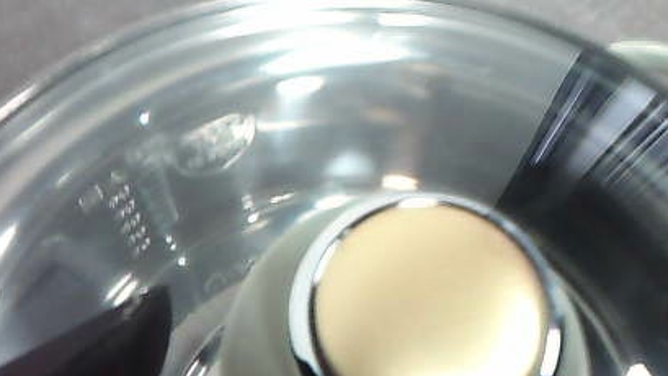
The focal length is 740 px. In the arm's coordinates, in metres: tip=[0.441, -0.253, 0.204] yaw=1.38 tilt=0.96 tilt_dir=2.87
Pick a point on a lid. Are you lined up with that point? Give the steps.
Lid: pixel (159, 164)
Going straight down, the gripper lands at: (422, 306)
Offset right in the picture ~ -0.069 m
Offset up in the picture ~ 0.065 m
Picture right, in the arm's axes = (cos(yaw), sin(yaw)) = (cos(1.38), sin(1.38)) = (0.190, 0.982)
Picture up, in the arm's axes = (-sin(yaw), cos(yaw)) = (-0.982, 0.190)
Move = offset right * picture right + offset up * picture up = -0.069 * (0.190, 0.982) + 0.065 * (-0.982, 0.190) = (-0.077, -0.055) m
New position = tip + move = (0.441, -0.253) + (-0.077, -0.055) = (0.364, -0.308) m
Distance to move = sqrt((-0.077)**2 + (-0.055)**2) = 0.095 m
Lined up (within 0.02 m)? 0.095 >= 0.02, so no
